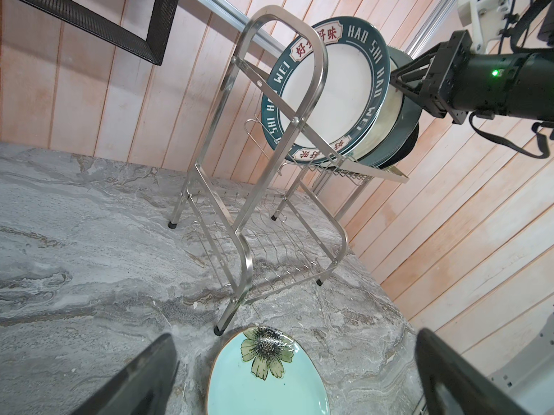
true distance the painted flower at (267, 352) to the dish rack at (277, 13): 462mm
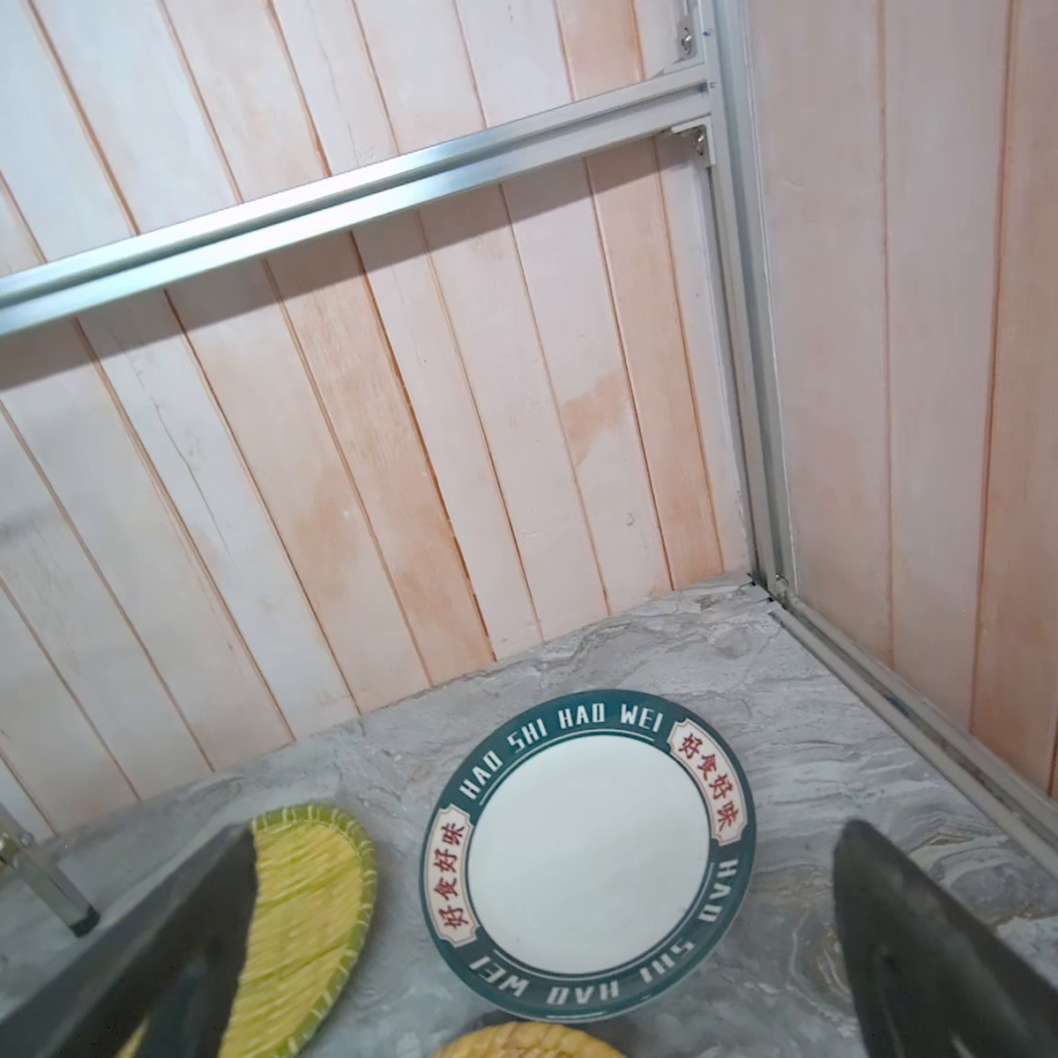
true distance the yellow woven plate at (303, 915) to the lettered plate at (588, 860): 187mm
